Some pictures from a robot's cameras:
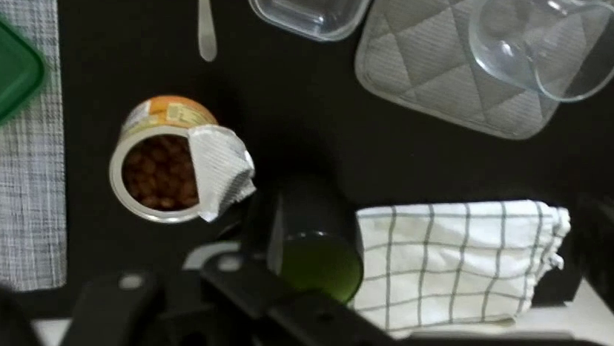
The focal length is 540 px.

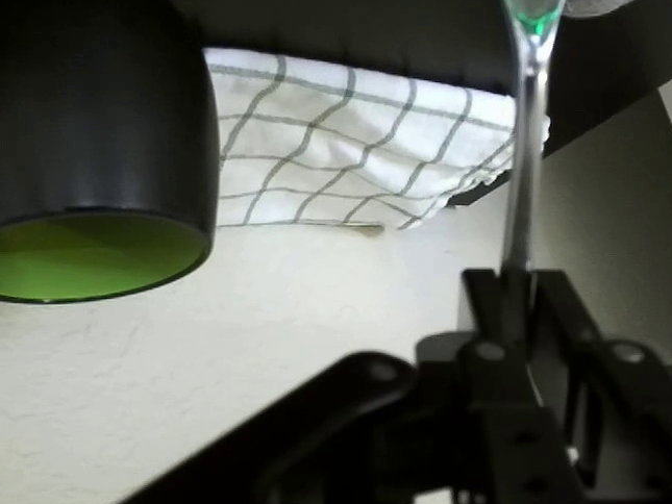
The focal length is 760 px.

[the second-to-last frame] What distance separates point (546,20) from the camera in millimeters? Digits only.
457

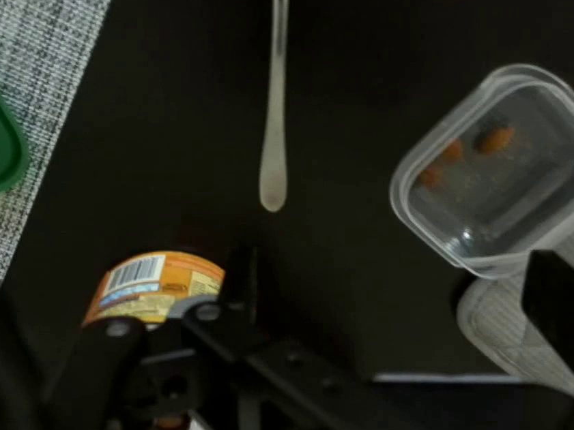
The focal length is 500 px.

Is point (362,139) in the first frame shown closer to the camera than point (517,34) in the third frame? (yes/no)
No.

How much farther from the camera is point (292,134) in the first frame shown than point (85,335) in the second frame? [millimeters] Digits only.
82

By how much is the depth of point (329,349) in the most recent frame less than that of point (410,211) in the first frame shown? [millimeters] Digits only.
228

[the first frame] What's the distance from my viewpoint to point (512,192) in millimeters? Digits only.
562

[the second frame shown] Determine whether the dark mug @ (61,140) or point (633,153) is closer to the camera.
dark mug @ (61,140)

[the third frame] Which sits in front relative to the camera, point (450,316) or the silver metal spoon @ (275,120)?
silver metal spoon @ (275,120)

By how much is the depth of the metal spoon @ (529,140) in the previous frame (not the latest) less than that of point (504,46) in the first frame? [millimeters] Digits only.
293

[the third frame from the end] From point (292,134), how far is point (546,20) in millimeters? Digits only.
241

